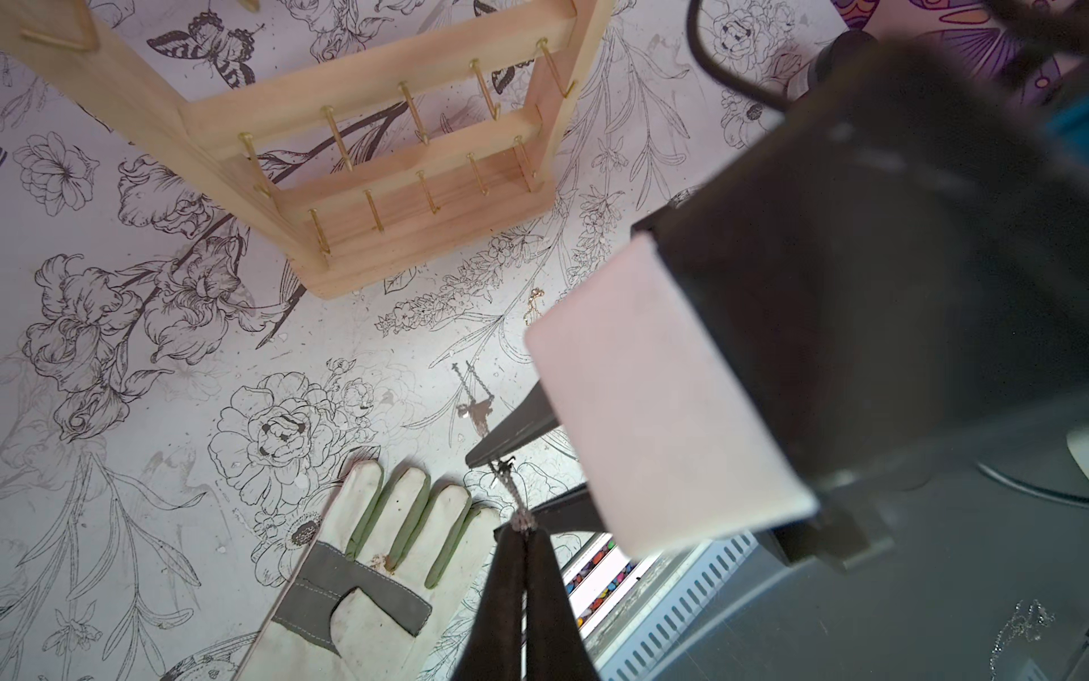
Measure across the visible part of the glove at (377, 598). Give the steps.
True size ≈ 13.6 cm
Edge pixels: (304, 558), (440, 634)
Apparent size = √((440 - 304)² + (634 - 558)²) = 156 px
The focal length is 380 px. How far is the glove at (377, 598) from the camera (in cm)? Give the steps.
Distance from the camera = focal length × true size / apparent size = 380 × 13.6 / 156 = 33.1 cm
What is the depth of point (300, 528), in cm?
33.7
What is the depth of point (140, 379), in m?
0.322
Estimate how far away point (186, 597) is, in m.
0.321
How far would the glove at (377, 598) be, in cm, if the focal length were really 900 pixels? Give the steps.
Distance from the camera = focal length × true size / apparent size = 900 × 13.6 / 156 = 78.5 cm
